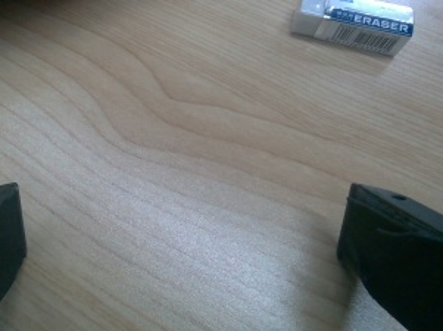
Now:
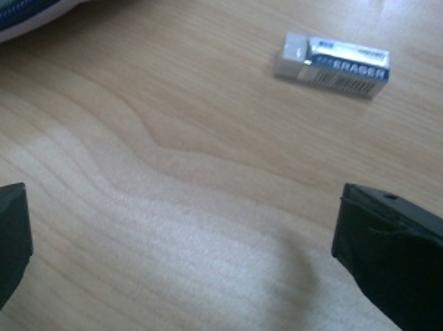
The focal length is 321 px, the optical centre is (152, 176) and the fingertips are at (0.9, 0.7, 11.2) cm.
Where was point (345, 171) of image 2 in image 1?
[366, 126]
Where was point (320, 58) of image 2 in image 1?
[339, 12]
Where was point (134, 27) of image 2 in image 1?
out of view
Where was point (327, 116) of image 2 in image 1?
[346, 73]
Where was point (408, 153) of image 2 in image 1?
[432, 110]
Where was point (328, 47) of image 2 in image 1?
[349, 2]
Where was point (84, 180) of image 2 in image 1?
[94, 132]
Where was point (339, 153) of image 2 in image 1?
[359, 109]
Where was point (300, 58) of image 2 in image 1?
[320, 11]
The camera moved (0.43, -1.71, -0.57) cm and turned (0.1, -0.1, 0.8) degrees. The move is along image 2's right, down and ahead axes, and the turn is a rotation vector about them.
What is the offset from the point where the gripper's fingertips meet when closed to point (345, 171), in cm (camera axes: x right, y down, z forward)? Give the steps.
Match in image 1: (366, 126)
Lens distortion: small
Without the rotation = (366, 126) rotated by (-0.1, 0.1, -0.8) degrees = (366, 124)
Disparity in y = 124 - 171 = -47 px
Pixels from centre = 124 - 176 = -52 px
Depth = (focal length * move down - pixels from centre * move ahead) / disparity = (321 * (-1.71) - (-52) * (-0.57)) / (-47) = (-548.91 - 29.64) / (-47) = -578.55 / (-47) = 12.3 cm
Right of the camera = (x - centre x) * depth / focal length = (345 - 152) * 12.3 / 321 = 7.4 cm
Down from the camera = (y - centre y) * depth / focal length = (171 - 176) * 12.3 / 321 = -0.2 cm
From the fingertips = (right, down, depth) - fingertips = (7.4, -0.2, 12.3) - (0.9, 0.7, 11.2) = (6.5, -0.9, 1.1) cm
Is that point where the fingertips would close? no
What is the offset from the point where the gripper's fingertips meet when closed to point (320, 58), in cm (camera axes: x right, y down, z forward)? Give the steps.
Match in image 1: (339, 12)
Lens distortion: small
Without the rotation = (339, 12) rotated by (-0.1, 0.1, -0.8) degrees = (337, 10)
Disparity in y = 10 - 58 = -48 px
Pixels from centre = 10 - 176 = -166 px
Depth = (focal length * move down - pixels from centre * move ahead) / disparity = (321 * (-1.71) - (-166) * (-0.57)) / (-48) = (-548.91 - 94.62) / (-48) = -643.53 / (-48) = 13.4 cm
Right of the camera = (x - centre x) * depth / focal length = (320 - 152) * 13.4 / 321 = 7.0 cm
Down from the camera = (y - centre y) * depth / focal length = (58 - 176) * 13.4 / 321 = -4.9 cm
From the fingertips = (right, down, depth) - fingertips = (7.0, -4.9, 13.4) - (0.9, 0.7, 11.2) = (6.1, -5.6, 2.2) cm
Is that point where the fingertips would close? no
